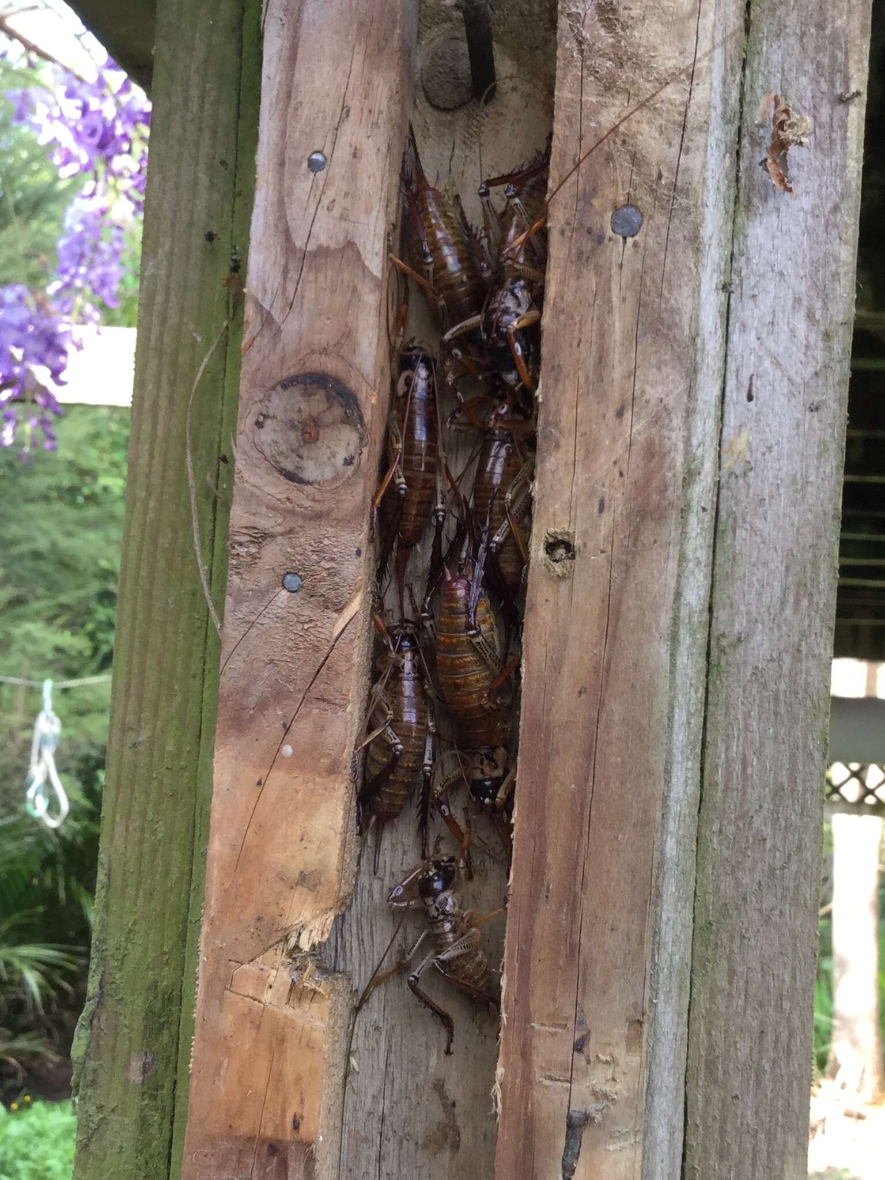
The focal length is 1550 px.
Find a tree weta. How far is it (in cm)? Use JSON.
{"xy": [476, 698], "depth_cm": 37.4}
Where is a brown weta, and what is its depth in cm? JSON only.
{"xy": [398, 733], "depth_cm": 37.5}
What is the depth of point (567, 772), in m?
0.332
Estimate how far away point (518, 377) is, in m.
0.373
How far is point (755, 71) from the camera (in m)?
0.368
